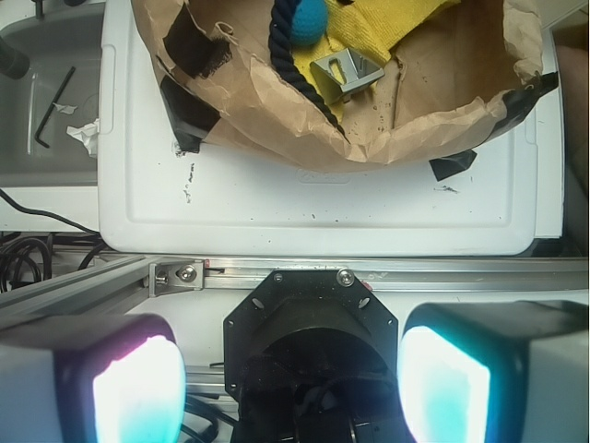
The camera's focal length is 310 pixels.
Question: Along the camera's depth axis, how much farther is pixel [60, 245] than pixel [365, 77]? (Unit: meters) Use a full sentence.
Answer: The depth of pixel [60, 245] exceeds that of pixel [365, 77] by 0.05 m.

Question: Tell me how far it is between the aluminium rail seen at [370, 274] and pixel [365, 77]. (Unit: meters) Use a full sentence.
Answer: The 3D distance between the aluminium rail seen at [370, 274] and pixel [365, 77] comes to 0.16 m.

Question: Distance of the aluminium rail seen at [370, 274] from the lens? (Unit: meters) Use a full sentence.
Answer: Seen from the camera, the aluminium rail seen at [370, 274] lies at a depth of 0.26 m.

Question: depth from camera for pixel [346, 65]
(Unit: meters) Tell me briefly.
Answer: The image puts pixel [346, 65] at a depth of 0.24 m.

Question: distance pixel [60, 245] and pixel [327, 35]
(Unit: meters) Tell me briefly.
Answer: Pixel [60, 245] and pixel [327, 35] sit about 0.31 m from each other.

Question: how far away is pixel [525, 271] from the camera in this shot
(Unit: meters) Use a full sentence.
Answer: Seen from the camera, pixel [525, 271] lies at a depth of 0.26 m.

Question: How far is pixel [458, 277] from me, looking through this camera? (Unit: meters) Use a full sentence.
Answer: From the viewpoint of this photo, pixel [458, 277] is 0.26 m away.

